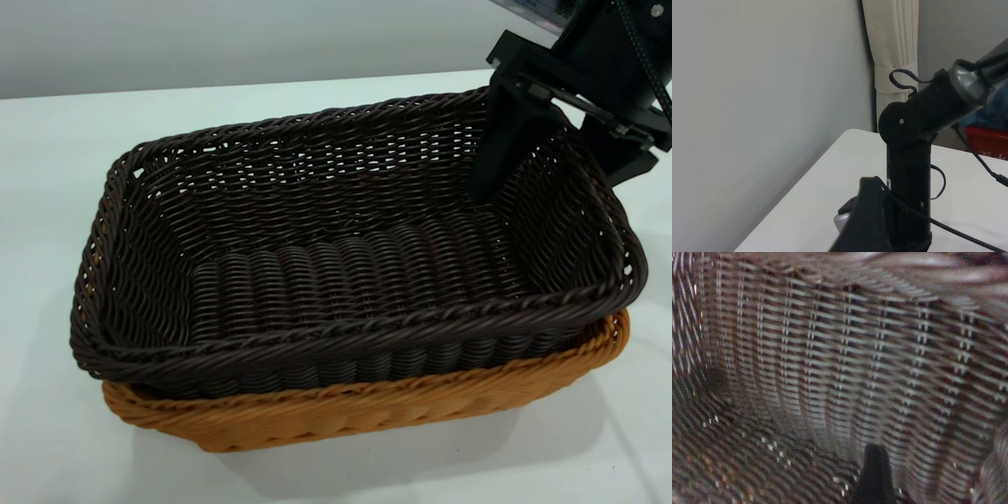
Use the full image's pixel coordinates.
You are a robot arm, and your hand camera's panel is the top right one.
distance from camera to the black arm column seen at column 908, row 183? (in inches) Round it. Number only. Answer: 17
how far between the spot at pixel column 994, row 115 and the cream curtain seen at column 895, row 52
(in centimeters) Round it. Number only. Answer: 73
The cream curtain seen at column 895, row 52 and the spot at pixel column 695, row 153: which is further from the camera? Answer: cream curtain seen at column 895, row 52
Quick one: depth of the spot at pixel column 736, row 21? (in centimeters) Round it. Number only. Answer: 79
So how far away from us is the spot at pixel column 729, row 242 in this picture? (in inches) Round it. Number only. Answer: 36
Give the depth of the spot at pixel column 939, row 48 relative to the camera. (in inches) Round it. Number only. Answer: 62
